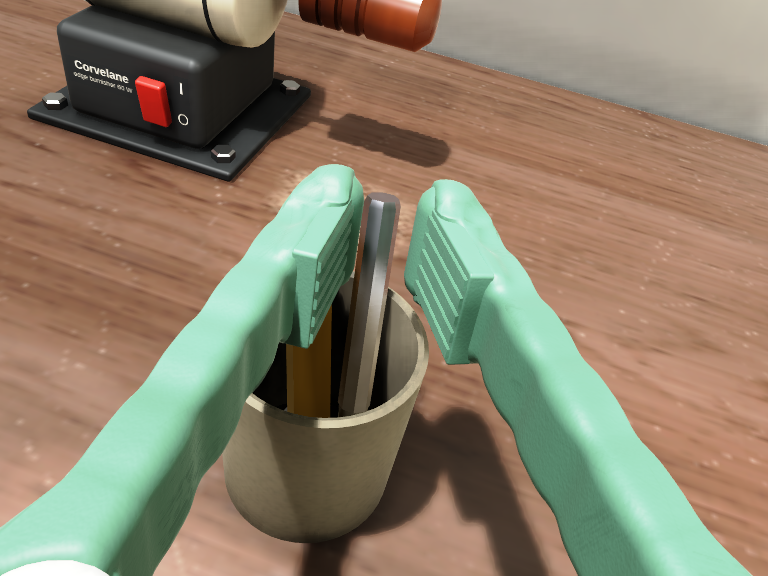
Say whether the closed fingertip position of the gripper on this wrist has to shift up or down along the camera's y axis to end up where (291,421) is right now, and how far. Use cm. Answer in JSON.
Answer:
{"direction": "down", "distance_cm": 4.9}

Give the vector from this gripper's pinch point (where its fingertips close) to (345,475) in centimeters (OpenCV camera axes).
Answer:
(-1.1, 6.8, 0.5)

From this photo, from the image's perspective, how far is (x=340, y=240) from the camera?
0.155m

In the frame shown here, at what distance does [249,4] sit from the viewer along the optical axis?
310mm

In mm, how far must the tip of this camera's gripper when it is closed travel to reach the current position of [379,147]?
220

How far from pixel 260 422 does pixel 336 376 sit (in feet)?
0.227

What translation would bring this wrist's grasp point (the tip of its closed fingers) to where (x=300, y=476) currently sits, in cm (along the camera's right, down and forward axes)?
(-2.3, 6.7, 0.2)

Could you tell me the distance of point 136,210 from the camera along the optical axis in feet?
1.024

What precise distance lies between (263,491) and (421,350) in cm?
6.1

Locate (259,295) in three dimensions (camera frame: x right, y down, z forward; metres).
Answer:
(-0.023, 0.001, 0.123)

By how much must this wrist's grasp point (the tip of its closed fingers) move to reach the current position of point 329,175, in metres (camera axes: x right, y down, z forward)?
(-0.013, -0.011, -0.019)

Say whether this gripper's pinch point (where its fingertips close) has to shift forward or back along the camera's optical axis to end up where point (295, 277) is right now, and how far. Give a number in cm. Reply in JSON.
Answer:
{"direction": "back", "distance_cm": 3.8}

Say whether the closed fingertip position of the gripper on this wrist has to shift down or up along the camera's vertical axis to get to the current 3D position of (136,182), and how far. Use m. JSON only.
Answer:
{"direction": "up", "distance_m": 0.037}

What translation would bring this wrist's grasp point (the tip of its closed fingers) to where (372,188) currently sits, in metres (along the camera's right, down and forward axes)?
(-0.006, -0.037, 0.177)

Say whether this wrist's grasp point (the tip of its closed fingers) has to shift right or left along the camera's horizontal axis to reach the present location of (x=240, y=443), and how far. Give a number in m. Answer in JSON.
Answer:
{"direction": "left", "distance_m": 0.039}

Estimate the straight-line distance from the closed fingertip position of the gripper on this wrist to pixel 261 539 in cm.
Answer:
10.7

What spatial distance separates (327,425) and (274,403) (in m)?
0.081

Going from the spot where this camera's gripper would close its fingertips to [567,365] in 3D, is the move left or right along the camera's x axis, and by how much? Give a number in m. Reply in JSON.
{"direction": "right", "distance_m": 0.033}

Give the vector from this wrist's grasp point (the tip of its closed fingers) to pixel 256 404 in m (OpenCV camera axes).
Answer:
(-0.032, 0.045, -0.013)

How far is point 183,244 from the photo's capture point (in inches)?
11.80
